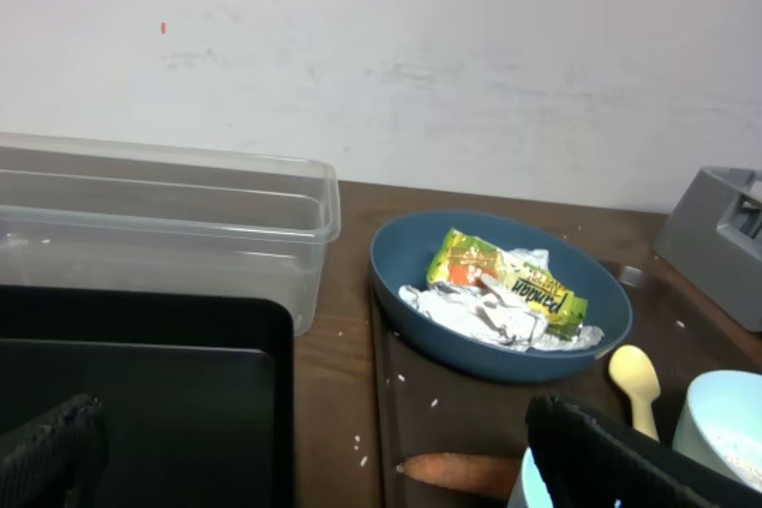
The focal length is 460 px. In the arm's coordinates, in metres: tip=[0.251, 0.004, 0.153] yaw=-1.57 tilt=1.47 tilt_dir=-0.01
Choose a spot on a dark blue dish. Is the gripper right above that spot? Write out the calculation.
Dark blue dish: pixel (407, 240)
Where the gripper would land: below the image
Gap right in the image ≈ 0.099 m
Gap up in the image ≈ 0.306 m
Image right, in the arm's axes = (cos(yaw), sin(yaw)) = (cos(-1.57), sin(-1.57)) = (0.001, -1.000)
Image up, in the arm's axes = (-sin(yaw), cos(yaw)) = (1.000, 0.001)
Move = gap right × image right + gap up × image up = 0.099 × (0.001, -1.000) + 0.306 × (1.000, 0.001) = (0.306, -0.099) m
Goal = tip + move = (0.251, 0.004) + (0.306, -0.099) = (0.557, -0.095) m
Distance to move = √(0.306² + (-0.099)²) = 0.322 m
Lined up (within 0.02 m)? 0.322 ≥ 0.02, so no
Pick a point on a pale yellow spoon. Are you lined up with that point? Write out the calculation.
Pale yellow spoon: pixel (632, 373)
Where the gripper would land: below the image
Gap right in the image ≈ 0.252 m
Gap up in the image ≈ 0.177 m
Image right, in the arm's axes = (cos(yaw), sin(yaw)) = (cos(-1.57), sin(-1.57)) = (0.001, -1.000)
Image up, in the arm's axes = (-sin(yaw), cos(yaw)) = (1.000, 0.001)
Move = gap right × image right + gap up × image up = 0.252 × (0.001, -1.000) + 0.177 × (1.000, 0.001) = (0.177, -0.252) m
Goal = tip + move = (0.251, 0.004) + (0.177, -0.252) = (0.428, -0.248) m
Distance to move = √(0.177² + (-0.252)²) = 0.308 m
Lined up (within 0.02 m)? 0.308 ≥ 0.02, so no
